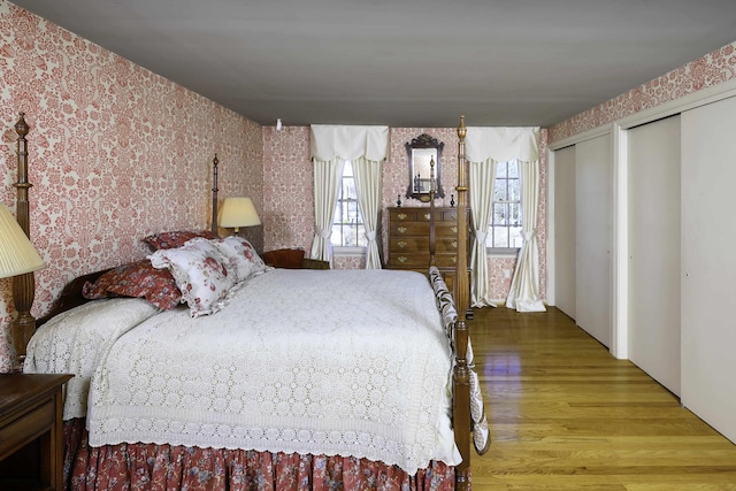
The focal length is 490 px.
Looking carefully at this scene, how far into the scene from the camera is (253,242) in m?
5.82

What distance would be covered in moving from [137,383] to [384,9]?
207 centimetres

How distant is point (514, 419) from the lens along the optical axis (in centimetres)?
312

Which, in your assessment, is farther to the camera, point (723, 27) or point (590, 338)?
point (590, 338)

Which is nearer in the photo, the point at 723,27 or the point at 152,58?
the point at 723,27

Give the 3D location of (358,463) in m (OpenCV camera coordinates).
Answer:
(-0.04, 0.97, 2.15)

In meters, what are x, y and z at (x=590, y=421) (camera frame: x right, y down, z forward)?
(1.41, 1.11, 3.09)

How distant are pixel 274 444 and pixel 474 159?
482 cm

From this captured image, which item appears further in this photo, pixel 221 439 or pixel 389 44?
pixel 389 44

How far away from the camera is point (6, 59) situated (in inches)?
89.5

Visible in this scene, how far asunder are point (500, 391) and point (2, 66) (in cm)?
351

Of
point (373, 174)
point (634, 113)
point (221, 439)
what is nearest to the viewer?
point (221, 439)

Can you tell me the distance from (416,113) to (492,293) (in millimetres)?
2696

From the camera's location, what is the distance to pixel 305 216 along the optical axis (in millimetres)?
6301

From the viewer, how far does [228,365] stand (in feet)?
7.10

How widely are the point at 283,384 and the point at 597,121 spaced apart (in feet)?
13.4

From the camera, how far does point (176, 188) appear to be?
3.88 m

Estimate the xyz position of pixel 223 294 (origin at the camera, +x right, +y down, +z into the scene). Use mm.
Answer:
(-851, 292, 2875)

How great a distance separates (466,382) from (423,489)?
520 millimetres

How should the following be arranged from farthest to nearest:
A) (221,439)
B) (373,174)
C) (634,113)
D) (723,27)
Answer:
(373,174) → (634,113) → (723,27) → (221,439)

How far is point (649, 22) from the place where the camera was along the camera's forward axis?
2.51 m

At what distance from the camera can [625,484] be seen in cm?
242

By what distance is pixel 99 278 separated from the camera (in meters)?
2.69
